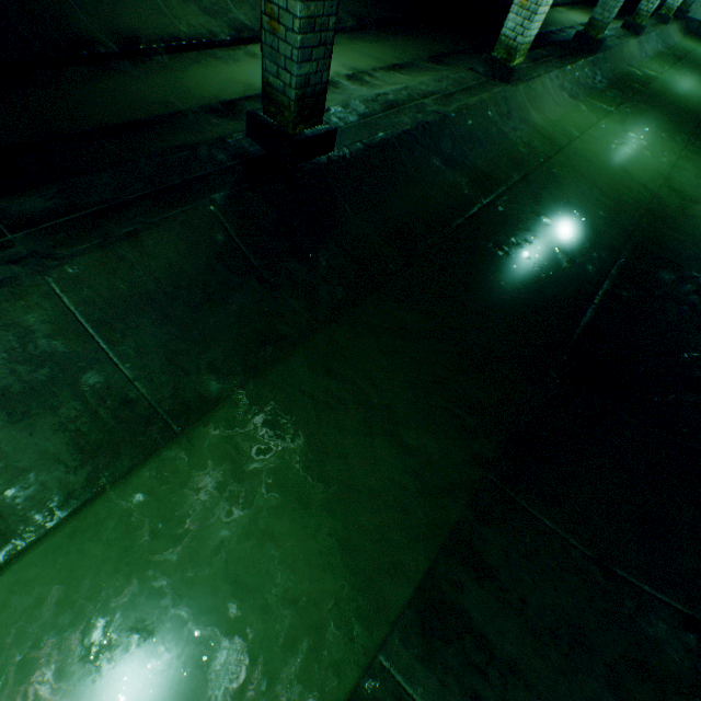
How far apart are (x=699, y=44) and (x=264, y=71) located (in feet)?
75.8

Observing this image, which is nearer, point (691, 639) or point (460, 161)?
point (691, 639)

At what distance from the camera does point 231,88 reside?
5016 millimetres

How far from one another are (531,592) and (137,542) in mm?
2275

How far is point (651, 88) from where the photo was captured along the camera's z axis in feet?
32.4

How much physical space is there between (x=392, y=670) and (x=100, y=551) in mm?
1658

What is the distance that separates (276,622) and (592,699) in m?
1.63

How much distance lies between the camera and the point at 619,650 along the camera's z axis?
73.4 inches

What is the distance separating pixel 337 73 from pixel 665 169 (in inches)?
252

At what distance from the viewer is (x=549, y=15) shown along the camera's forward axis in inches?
501

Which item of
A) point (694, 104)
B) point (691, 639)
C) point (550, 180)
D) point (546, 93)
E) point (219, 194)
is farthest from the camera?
point (694, 104)

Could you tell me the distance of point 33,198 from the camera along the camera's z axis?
2527 millimetres

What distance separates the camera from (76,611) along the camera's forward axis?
68.9 inches

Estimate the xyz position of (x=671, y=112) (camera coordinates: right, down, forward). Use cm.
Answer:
(821, -609, 895)

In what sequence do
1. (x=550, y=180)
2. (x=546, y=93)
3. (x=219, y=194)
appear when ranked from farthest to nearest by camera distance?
(x=546, y=93) → (x=550, y=180) → (x=219, y=194)

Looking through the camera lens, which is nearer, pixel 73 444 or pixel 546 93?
pixel 73 444

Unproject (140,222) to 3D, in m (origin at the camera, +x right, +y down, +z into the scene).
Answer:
(-1.56, -0.95, 2.61)

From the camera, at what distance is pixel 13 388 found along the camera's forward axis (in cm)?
204

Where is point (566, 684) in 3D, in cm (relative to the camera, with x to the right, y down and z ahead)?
(110, 170, 179)

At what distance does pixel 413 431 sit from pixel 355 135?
3.37 m

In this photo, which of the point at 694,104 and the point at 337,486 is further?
the point at 694,104

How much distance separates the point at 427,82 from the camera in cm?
534

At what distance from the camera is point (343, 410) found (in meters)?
2.63
